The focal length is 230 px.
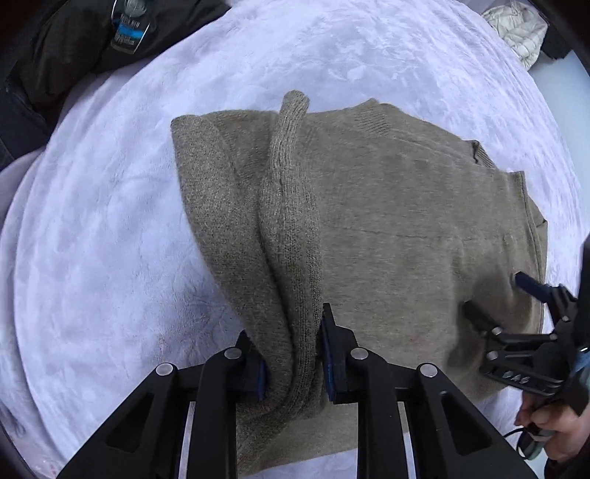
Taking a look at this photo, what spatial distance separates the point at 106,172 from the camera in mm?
121

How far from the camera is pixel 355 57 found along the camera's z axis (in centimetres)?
17.8
